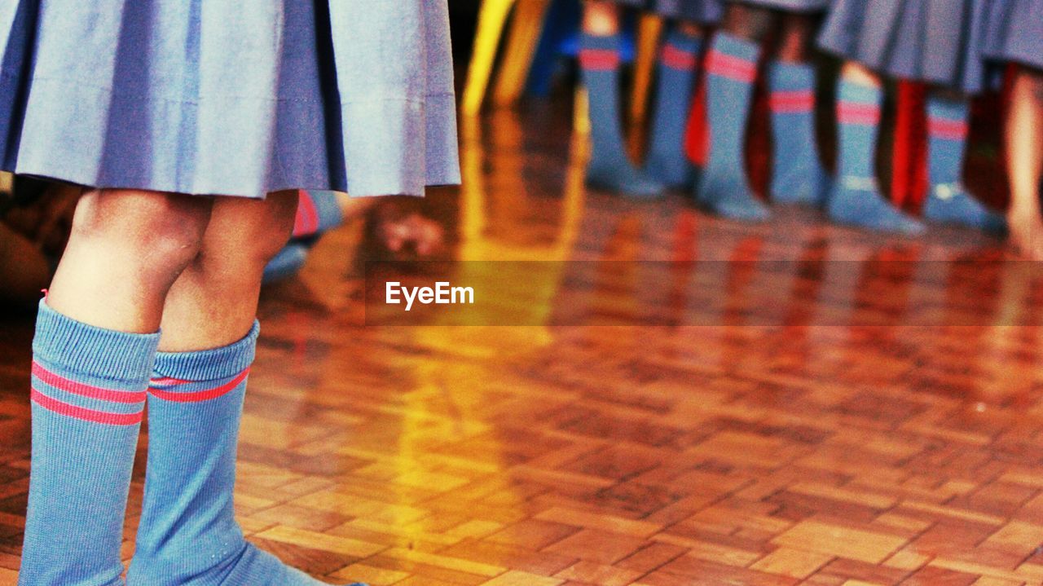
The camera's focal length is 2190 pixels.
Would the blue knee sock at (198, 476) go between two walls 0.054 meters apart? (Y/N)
N
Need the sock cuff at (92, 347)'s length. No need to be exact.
0.1 meters
